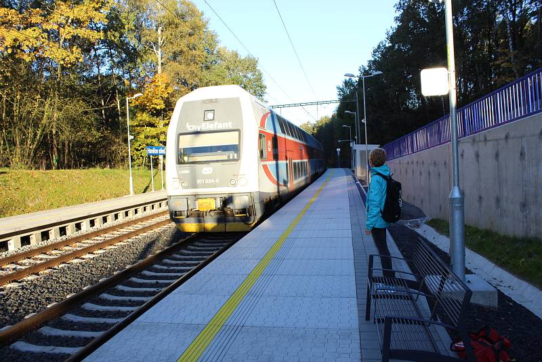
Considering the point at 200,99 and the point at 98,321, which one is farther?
the point at 200,99

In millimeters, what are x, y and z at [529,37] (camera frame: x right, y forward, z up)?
(13761, 22703, 7629)

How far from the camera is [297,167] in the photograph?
61.7 ft

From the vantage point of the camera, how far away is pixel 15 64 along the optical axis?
2158 cm

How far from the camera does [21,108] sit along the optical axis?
22156mm

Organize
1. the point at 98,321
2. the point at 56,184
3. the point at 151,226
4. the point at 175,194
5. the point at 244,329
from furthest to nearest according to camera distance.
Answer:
the point at 56,184
the point at 151,226
the point at 175,194
the point at 98,321
the point at 244,329

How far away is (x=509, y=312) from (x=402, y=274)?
1.42 metres

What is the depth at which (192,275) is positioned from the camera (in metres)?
6.60

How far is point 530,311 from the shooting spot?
4883 millimetres

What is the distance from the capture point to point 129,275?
23.1ft

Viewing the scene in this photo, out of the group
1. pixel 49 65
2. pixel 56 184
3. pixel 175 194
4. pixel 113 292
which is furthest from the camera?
pixel 49 65

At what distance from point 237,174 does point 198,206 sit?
1175mm

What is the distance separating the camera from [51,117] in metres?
23.6

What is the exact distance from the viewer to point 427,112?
41.6 metres

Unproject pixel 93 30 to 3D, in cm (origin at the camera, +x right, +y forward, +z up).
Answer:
(-1045, 2505, 881)

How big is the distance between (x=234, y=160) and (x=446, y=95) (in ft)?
97.1

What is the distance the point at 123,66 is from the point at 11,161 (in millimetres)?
14822

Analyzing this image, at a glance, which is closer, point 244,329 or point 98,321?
point 244,329

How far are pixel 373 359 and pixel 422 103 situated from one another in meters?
43.9

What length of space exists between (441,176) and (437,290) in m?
8.59

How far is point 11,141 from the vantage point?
23094 millimetres

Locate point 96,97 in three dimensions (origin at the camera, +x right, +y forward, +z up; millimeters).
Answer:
(-12535, 30641, 6012)
